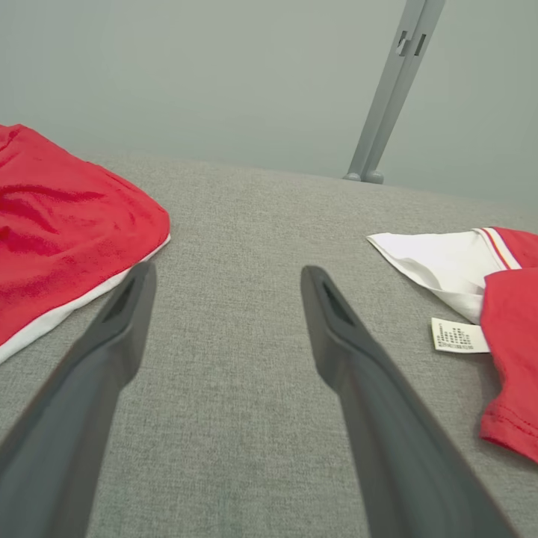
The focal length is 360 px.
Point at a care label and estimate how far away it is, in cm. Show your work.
Location: (458, 337)
Edge pixels: (432, 333), (485, 342)
Span in the image = √((485 − 432)² + (342 − 333)²) = 54 px
Real span ≈ 3.4 cm
Depth = focal length × real span / span in the image = 360 × 3.4 / 54 = 22.7 cm
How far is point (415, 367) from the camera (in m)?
0.215
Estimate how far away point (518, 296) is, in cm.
25.6
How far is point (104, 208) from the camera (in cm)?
27.3
